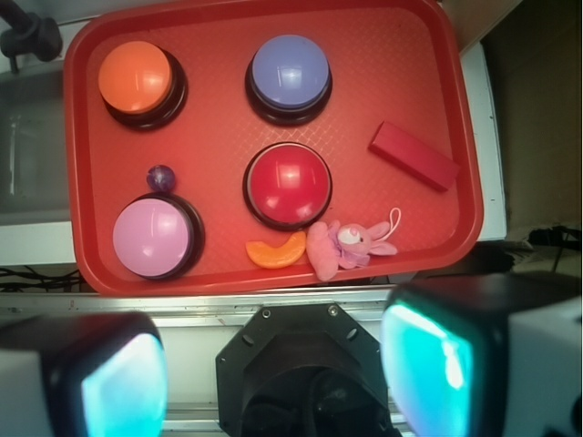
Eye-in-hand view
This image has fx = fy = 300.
1. The orange button at [137, 80] is how far from the camera (centimeters)?
The orange button at [137, 80] sits 26.1 centimeters from the camera.
2. The spot at [561, 258] is how far from the camera (centimeters)?
The spot at [561, 258] sits 27.8 centimeters from the camera.
3. The pink-lilac dome button at [152, 237] is how far from the camera (centimeters)?
The pink-lilac dome button at [152, 237] sits 26.1 centimeters from the camera.
4. The red tray at [214, 196] is how far from the camera (centimeters)?
The red tray at [214, 196] sits 29.7 centimeters from the camera.
